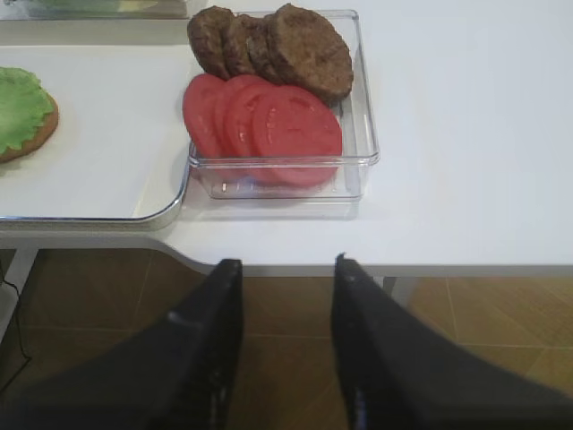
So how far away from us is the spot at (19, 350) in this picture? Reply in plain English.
The distance between the lens and the spot at (19, 350) is 1149 mm.
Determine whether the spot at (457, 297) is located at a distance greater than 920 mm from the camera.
yes
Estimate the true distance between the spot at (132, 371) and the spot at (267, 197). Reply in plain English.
From the spot at (132, 371) to the spot at (267, 197) it is 276 mm.
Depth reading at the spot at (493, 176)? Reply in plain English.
The spot at (493, 176) has a depth from the camera of 349 mm.
